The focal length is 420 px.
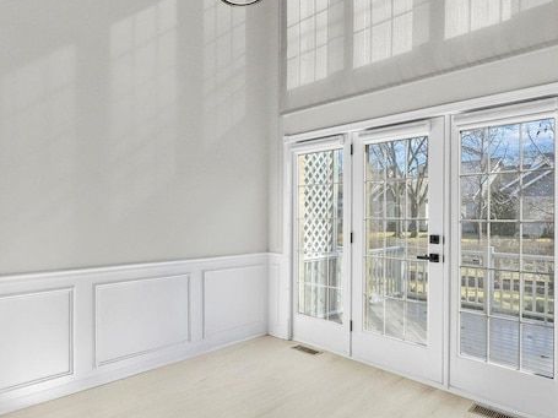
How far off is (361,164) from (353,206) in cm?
37

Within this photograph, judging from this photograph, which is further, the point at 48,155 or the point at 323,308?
the point at 323,308

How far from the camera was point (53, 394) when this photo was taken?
319 cm

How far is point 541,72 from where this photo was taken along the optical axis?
2429 mm

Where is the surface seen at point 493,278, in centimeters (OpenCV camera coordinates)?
(146, 48, 271)

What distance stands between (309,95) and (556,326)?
2758mm

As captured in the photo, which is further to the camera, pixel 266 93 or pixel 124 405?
pixel 266 93

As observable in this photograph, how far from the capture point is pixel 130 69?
139 inches

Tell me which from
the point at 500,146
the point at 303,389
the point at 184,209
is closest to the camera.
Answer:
the point at 500,146

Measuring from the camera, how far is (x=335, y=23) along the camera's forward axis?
3725mm

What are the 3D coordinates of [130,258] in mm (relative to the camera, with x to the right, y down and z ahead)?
(-1193, 399, 3580)

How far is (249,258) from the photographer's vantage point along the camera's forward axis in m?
4.32

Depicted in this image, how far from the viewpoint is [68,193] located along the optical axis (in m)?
3.26

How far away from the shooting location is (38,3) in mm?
3118

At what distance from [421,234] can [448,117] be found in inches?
35.5

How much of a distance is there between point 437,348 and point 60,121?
3.22m

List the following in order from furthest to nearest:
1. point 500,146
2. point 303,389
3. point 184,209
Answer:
point 184,209, point 303,389, point 500,146

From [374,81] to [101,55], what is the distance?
7.07 ft

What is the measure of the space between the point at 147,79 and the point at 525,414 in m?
3.74

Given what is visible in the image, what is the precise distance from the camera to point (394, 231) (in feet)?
10.9

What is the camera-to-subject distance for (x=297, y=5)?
162 inches

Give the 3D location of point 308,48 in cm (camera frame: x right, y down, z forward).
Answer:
(29, -154, 399)

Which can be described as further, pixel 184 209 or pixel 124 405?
pixel 184 209
